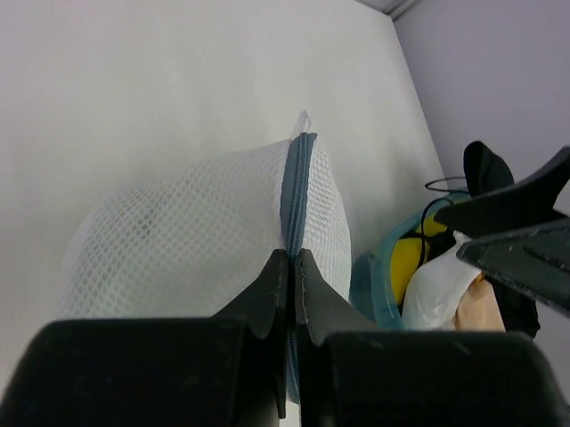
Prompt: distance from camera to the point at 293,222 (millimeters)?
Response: 144 millimeters or so.

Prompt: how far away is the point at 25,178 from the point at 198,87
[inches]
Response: Just about 7.9 inches.

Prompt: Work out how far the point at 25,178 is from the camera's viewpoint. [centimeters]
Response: Somewhere near 27.2 centimeters.

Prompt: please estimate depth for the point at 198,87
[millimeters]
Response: Looks like 397 millimeters.

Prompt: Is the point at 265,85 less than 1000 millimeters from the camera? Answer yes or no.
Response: yes

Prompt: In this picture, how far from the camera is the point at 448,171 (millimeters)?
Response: It's about 758 millimeters away.

